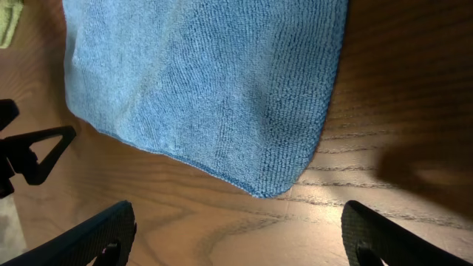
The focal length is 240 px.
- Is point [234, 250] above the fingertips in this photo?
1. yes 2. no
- 2
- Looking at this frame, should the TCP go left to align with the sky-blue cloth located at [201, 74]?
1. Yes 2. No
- 1
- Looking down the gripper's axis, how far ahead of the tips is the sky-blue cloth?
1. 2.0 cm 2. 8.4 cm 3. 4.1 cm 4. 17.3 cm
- 2
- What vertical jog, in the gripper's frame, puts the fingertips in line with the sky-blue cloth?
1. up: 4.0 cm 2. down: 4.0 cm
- 1
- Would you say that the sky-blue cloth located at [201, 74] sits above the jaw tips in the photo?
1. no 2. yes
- 2
